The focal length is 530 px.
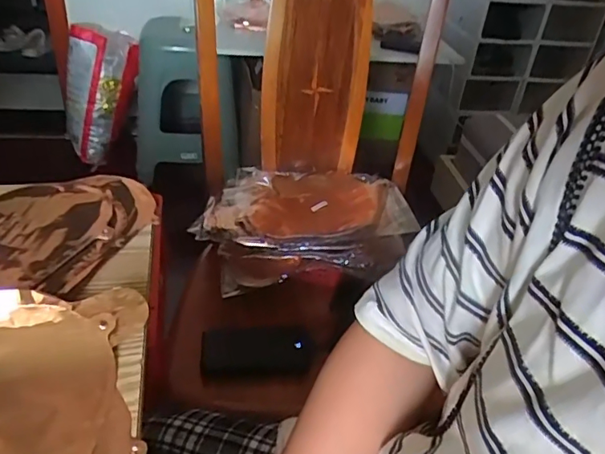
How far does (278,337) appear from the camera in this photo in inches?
30.28

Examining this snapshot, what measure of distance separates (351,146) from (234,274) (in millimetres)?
387

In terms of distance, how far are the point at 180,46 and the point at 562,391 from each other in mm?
2087

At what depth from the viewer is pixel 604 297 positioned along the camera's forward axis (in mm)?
214

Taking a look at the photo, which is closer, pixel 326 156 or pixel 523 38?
pixel 326 156

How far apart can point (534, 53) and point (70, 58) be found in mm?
1979

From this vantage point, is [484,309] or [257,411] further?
[257,411]

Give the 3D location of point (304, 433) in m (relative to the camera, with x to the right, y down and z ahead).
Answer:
(0.001, 0.145, 0.370)

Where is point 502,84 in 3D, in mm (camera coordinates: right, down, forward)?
(899, -639, 2362)

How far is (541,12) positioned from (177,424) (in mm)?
2375

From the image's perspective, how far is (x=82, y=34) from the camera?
87.63 inches

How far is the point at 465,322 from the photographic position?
332mm

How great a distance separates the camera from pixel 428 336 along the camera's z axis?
14.44 inches

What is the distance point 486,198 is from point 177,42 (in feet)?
6.55

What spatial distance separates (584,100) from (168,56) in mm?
1936

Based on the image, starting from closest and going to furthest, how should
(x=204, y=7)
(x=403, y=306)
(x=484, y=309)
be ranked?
(x=484, y=309), (x=403, y=306), (x=204, y=7)

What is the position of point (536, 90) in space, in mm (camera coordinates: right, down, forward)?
(1078, -630, 2426)

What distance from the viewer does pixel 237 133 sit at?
211.0cm

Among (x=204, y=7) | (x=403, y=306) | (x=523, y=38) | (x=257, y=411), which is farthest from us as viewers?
(x=523, y=38)

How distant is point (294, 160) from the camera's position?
1086 millimetres

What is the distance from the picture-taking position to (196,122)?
7.821ft

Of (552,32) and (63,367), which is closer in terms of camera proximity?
(63,367)

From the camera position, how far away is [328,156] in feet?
3.73
